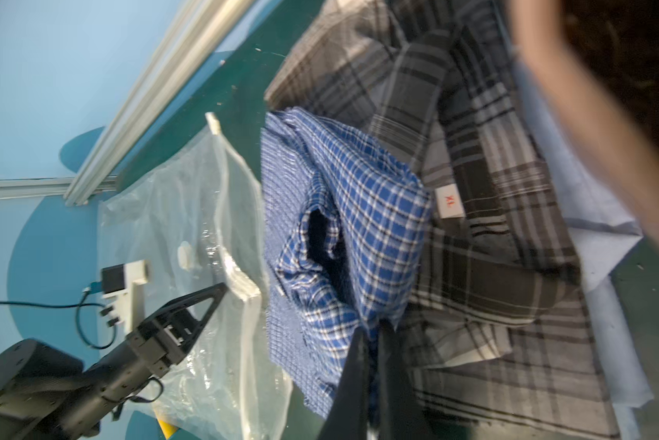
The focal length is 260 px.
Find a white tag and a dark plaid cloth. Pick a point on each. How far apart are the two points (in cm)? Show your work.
White tag: at (446, 193), depth ≈ 17.9 cm
Dark plaid cloth: at (399, 67), depth ≈ 18.5 cm
Gap across the image ≈ 8.9 cm
Depth gap = 18.5 - 17.9 = 0.6 cm
Distance = sqrt(gap across the image^2 + depth gap^2) = sqrt(8.9^2 + 0.6^2) = 8.9 cm
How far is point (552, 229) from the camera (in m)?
0.14
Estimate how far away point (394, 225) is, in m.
0.09
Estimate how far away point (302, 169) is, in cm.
14.8
